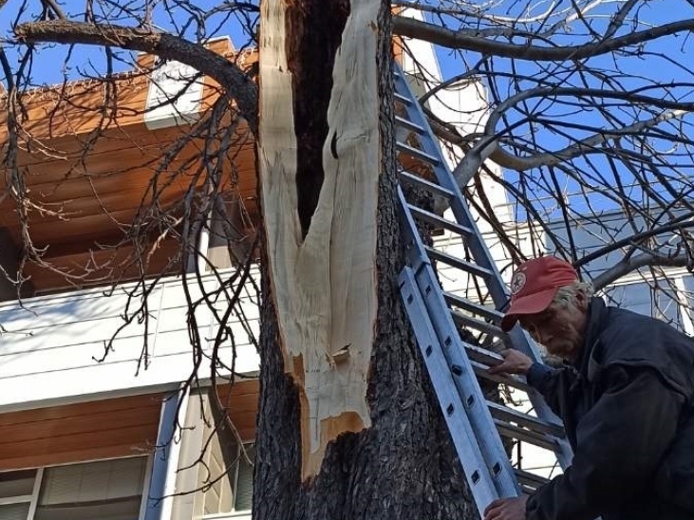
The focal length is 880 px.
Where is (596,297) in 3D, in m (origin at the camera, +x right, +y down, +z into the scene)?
(0.64, 0.10, 2.28)

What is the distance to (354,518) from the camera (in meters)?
2.33

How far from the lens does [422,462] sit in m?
2.42

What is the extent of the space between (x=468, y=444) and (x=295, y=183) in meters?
1.07

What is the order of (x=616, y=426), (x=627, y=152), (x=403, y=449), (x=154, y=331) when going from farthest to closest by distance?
1. (x=154, y=331)
2. (x=627, y=152)
3. (x=403, y=449)
4. (x=616, y=426)

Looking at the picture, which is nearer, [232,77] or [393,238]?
[393,238]

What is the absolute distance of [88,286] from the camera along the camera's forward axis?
32.0ft

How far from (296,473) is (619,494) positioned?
1.01 metres

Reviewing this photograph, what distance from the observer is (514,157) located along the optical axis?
16.6 ft

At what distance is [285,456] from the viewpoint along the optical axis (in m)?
2.59

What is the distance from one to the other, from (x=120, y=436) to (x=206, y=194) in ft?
13.4

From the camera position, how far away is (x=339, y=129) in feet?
9.56

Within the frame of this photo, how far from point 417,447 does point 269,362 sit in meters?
0.60

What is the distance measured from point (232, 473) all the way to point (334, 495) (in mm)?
5666

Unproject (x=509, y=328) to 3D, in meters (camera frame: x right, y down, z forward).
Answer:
(0.45, 0.19, 2.48)

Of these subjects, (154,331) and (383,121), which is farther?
(154,331)

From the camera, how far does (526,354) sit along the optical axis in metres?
2.83

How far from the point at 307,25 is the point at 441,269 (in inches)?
194

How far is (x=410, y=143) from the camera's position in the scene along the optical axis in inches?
212

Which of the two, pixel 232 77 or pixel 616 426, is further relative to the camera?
pixel 232 77

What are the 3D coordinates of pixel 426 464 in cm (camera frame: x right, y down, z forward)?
(22, 56, 242)

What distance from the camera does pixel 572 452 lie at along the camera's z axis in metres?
2.49

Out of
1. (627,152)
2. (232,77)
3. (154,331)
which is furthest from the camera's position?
(154,331)
